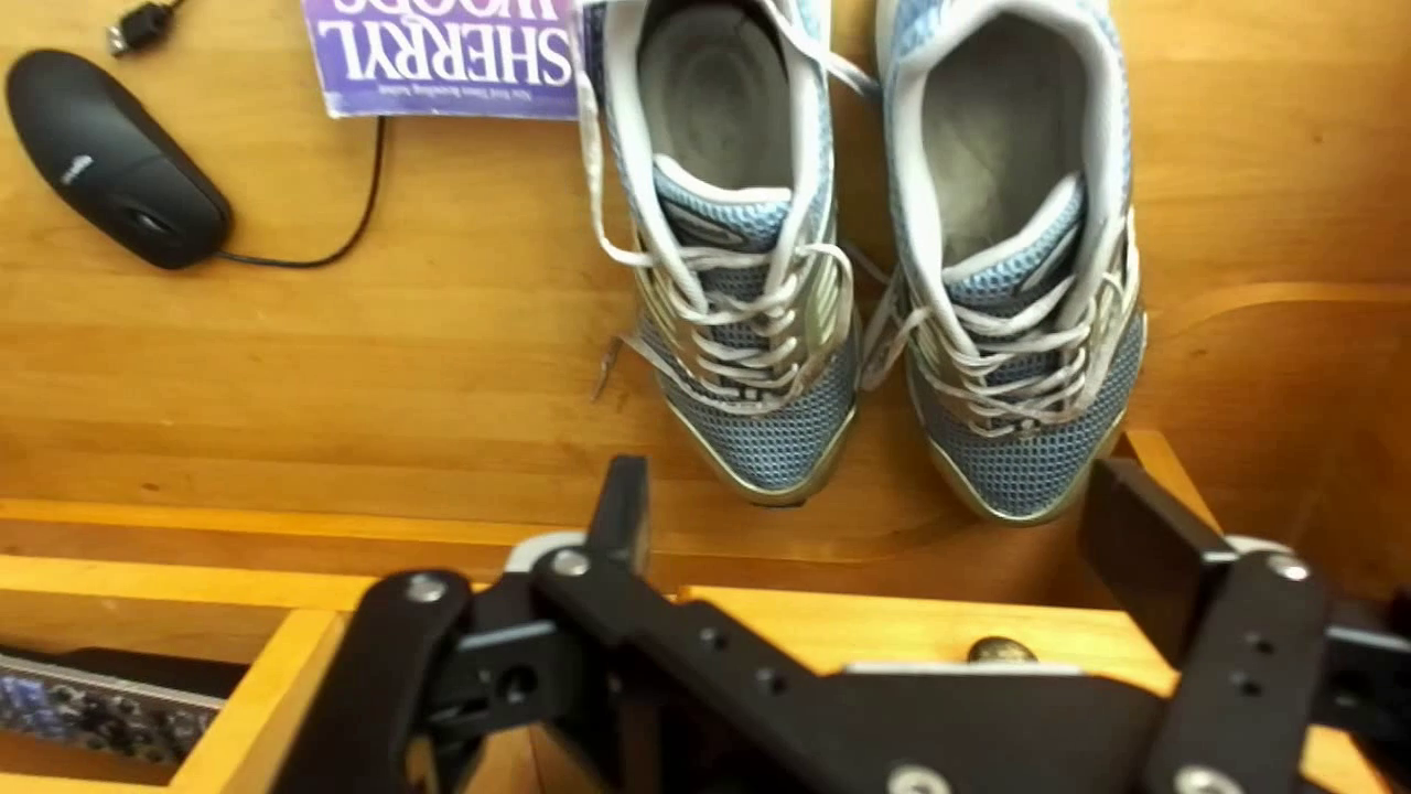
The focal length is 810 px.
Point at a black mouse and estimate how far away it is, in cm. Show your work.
Pixel: (116, 160)
Edges: (66, 204), (157, 121)
Size in the image = sqrt((157 - 66)**2 + (204 - 121)**2) = 123 px
Actual size ~ 5.7 cm
Distance = focal length * actual size / size in the image = 810 * 5.7 / 123 = 37.5 cm
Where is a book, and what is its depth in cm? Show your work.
Pixel: (441, 55)
Edges: (314, 60), (569, 60)
Size in the image = 569 - 314 = 255 px
Actual size ~ 9.9 cm
Distance = focal length * actual size / size in the image = 810 * 9.9 / 255 = 31.4 cm
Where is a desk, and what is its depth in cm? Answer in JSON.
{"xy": [386, 376], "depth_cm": 45.6}
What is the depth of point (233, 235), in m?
0.415
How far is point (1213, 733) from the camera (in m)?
0.076
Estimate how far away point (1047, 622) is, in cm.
28.8
